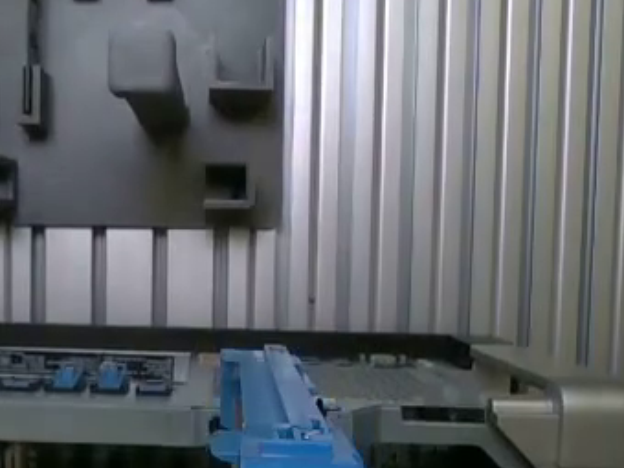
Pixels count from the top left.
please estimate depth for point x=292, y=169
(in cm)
roughly 47.2cm
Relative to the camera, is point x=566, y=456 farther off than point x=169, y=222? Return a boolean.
false
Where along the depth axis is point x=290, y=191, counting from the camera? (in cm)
roughly 47.1cm
